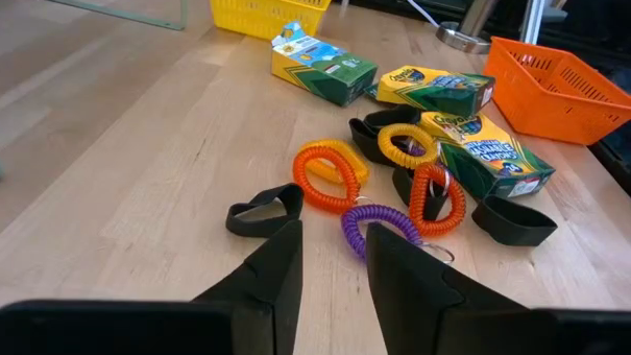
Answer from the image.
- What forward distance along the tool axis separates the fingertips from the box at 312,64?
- Roughly 33.5 centimeters.
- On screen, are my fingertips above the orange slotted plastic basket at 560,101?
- No.
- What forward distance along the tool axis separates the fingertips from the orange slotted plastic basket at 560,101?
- Roughly 31.6 centimeters.
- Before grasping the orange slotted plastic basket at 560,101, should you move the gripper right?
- Yes.
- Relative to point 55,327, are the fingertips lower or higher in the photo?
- Higher.
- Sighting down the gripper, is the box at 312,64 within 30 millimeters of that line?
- No.
